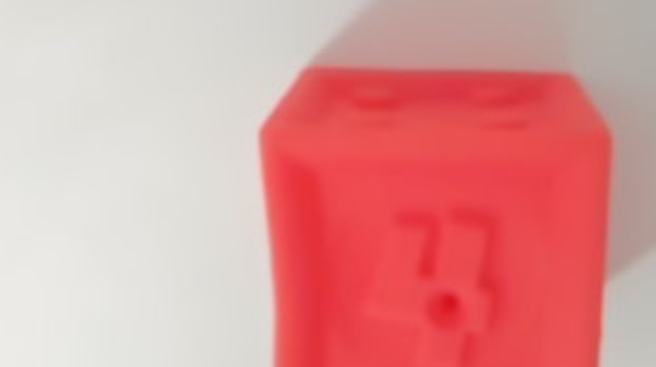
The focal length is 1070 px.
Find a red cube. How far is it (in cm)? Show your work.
Location: (438, 200)
Edges: (273, 252), (604, 257)
Size in the image = √((604 − 273)² + (257 − 252)²) = 331 px
Actual size ≈ 5.3 cm
Depth = focal length × actual size ÷ size in the image = 1070 × 5.3 ÷ 331 = 17.1 cm
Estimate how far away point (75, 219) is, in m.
0.223
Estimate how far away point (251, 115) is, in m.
0.216
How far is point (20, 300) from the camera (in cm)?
22.9
